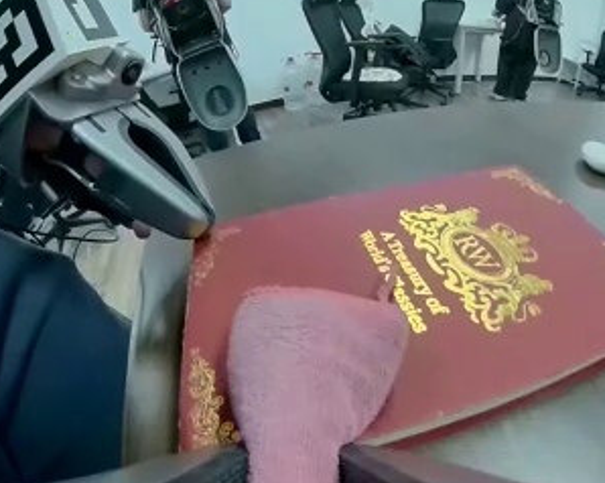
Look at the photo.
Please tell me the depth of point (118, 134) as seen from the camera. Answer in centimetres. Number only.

16.8

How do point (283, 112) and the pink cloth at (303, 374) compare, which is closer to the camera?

pink cloth at (303, 374)

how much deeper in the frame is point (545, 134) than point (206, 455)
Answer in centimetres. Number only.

33.3

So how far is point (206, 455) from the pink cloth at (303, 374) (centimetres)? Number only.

4.3

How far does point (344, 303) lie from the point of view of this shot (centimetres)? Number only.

11.9

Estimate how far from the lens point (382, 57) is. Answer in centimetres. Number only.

218.5

